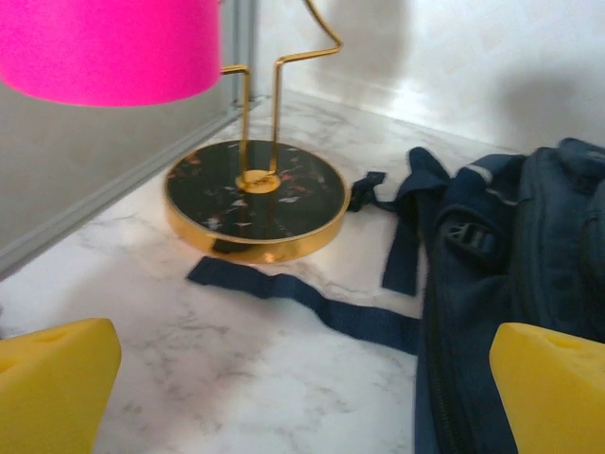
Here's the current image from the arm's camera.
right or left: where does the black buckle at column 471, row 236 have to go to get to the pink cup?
left
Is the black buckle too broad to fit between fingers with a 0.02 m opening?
Yep.
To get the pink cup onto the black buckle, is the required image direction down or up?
down
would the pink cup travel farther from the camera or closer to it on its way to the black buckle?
farther
